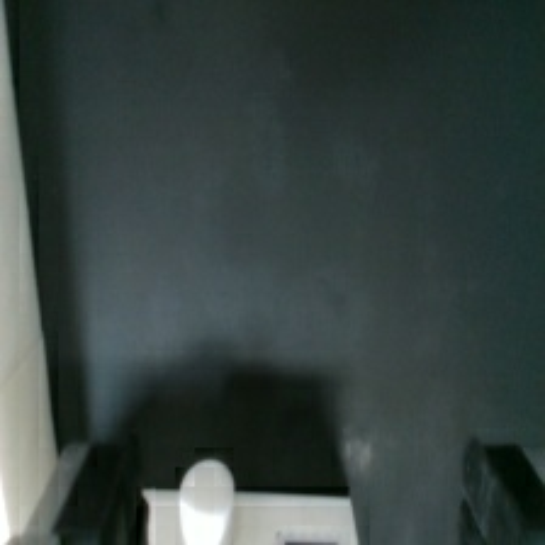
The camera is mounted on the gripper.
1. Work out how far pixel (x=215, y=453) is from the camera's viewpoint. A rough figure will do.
roughly 158 millimetres
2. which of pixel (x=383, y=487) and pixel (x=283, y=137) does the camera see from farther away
pixel (x=383, y=487)
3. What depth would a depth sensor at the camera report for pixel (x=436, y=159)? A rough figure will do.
roughly 138 millimetres
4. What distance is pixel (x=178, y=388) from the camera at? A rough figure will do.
roughly 154 millimetres
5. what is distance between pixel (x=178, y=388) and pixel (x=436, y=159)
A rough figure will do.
roughly 110 millimetres
